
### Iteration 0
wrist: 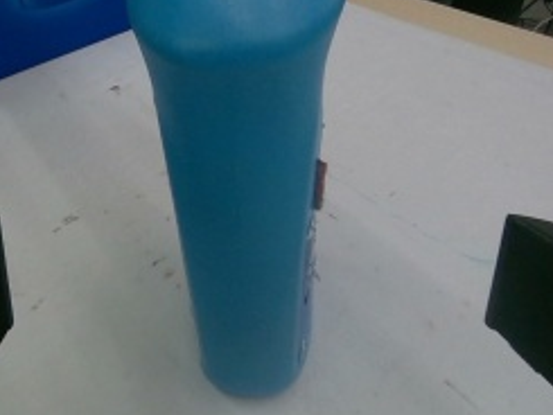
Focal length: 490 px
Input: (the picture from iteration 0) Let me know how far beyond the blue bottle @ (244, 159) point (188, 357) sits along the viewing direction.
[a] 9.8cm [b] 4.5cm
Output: a

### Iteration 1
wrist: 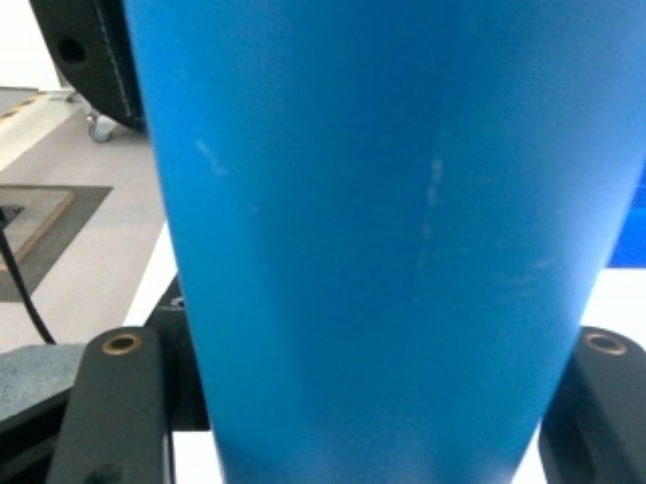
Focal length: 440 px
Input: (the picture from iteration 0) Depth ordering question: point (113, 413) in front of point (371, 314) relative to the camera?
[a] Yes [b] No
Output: a
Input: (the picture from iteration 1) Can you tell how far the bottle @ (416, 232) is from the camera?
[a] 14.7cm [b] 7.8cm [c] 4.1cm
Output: c
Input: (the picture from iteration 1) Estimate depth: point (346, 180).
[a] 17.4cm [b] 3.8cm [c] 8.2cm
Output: b
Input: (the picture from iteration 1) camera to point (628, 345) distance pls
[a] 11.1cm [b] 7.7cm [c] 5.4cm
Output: b
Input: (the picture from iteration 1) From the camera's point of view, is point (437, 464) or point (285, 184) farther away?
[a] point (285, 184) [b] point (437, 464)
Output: b
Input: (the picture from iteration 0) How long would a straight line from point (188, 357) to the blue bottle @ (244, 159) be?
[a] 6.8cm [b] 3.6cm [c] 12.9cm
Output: c
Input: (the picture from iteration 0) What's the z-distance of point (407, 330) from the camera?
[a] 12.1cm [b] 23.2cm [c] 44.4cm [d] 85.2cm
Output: b
